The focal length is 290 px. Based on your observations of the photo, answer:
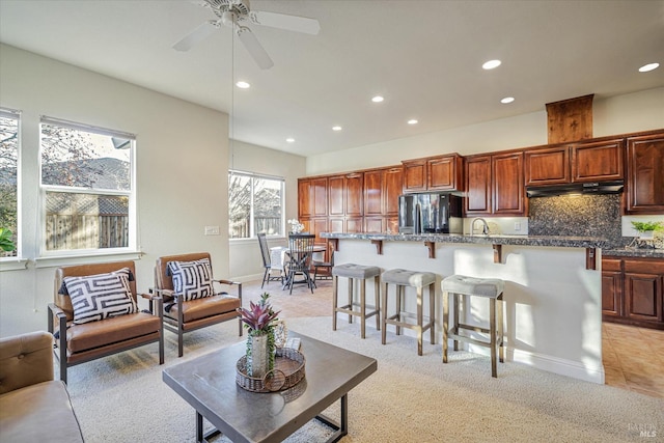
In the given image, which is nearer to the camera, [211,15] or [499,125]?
[211,15]

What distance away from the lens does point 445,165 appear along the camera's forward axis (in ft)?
16.7

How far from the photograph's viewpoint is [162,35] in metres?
2.74

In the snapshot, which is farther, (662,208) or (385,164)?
(385,164)

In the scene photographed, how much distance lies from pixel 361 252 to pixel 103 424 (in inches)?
109

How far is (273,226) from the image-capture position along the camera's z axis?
23.4 feet

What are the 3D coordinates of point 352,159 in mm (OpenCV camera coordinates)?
(483, -1485, 7027)

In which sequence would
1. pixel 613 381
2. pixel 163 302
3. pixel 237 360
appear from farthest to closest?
pixel 163 302 > pixel 613 381 > pixel 237 360

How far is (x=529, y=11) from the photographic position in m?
2.39

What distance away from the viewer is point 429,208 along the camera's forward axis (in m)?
5.13

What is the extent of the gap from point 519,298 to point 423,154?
3795 millimetres

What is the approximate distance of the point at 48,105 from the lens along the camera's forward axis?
10.3 ft

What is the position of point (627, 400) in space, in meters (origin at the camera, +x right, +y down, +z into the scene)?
(2.07, 1.26, 2.07)

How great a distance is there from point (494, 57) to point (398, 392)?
3319 mm

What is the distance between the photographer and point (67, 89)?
10.8ft

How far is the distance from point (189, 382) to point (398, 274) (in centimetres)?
211

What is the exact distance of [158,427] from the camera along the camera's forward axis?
1.84 m

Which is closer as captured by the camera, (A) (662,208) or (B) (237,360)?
(B) (237,360)

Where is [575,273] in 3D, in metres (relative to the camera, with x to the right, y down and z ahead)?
(1.99, 0.42, 2.41)

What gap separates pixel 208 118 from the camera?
4527mm

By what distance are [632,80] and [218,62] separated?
16.1ft

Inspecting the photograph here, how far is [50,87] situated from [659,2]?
18.5 feet

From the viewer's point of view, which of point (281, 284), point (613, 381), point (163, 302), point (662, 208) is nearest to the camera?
point (613, 381)
